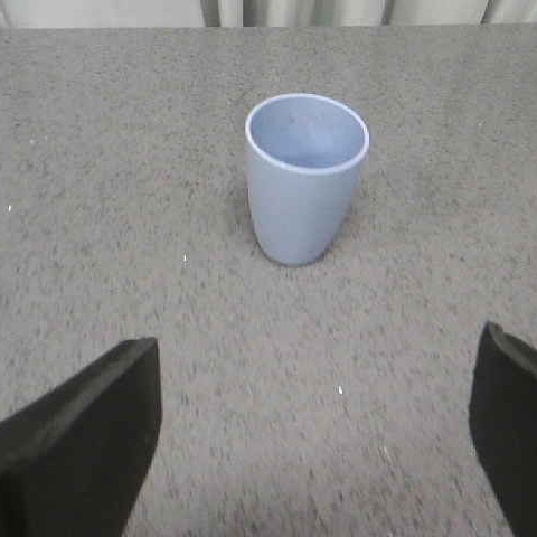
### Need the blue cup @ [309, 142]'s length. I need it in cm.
12.0 centimetres

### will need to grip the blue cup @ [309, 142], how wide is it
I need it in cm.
6.9 centimetres

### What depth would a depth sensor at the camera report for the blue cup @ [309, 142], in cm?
39.1 centimetres

